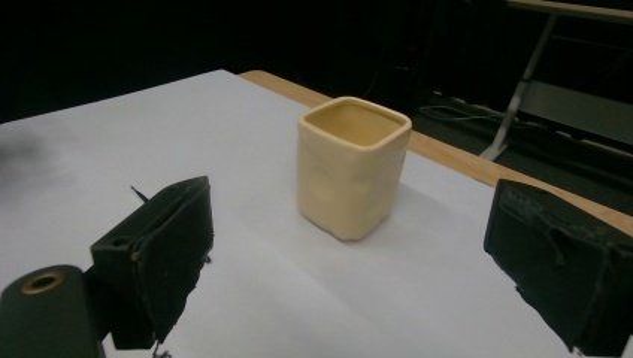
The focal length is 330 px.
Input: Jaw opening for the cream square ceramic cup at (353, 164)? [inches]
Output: 3.9 inches.
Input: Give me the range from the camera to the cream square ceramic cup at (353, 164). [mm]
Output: 258 millimeters.
